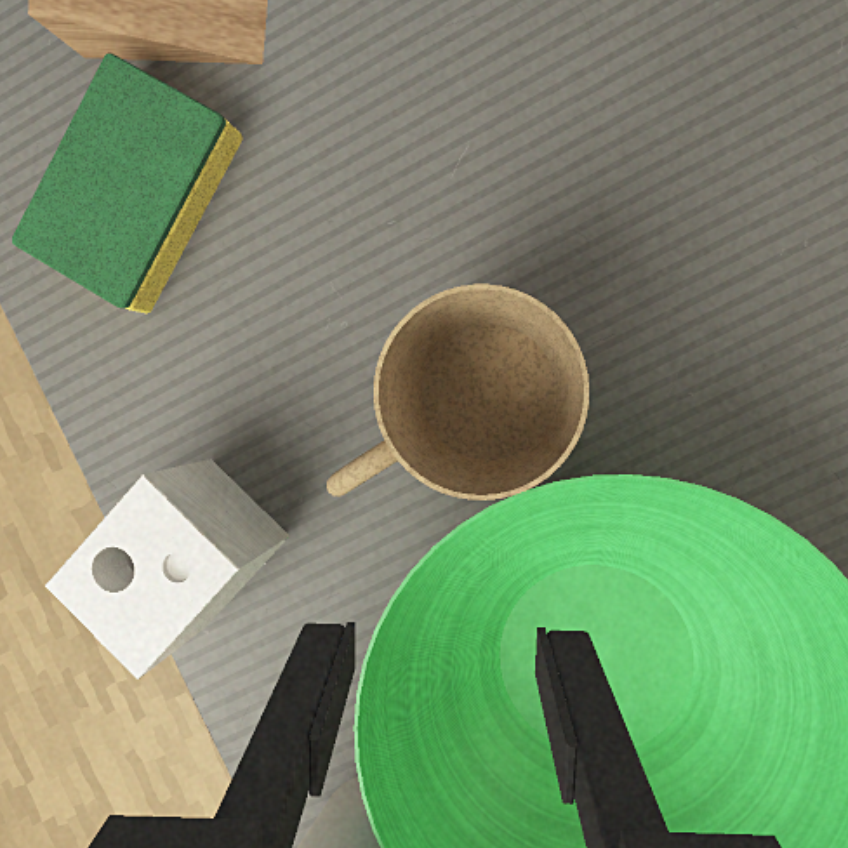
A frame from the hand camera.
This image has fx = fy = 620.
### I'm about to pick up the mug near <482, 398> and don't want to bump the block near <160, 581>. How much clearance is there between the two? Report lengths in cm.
4.9

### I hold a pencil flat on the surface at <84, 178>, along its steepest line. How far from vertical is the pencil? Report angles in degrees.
90

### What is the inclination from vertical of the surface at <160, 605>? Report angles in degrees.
90

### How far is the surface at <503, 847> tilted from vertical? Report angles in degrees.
36

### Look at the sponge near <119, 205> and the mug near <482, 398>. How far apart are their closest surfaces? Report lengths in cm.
13.9

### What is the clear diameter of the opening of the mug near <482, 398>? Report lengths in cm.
7.7

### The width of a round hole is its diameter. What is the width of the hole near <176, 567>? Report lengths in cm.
1.3

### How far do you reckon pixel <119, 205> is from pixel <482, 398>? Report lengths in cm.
20.4

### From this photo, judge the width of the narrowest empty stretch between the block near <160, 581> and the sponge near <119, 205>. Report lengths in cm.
8.5

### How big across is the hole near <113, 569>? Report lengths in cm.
2.0

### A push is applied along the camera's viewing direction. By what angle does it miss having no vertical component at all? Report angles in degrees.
81

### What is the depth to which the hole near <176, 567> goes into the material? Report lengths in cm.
0.4

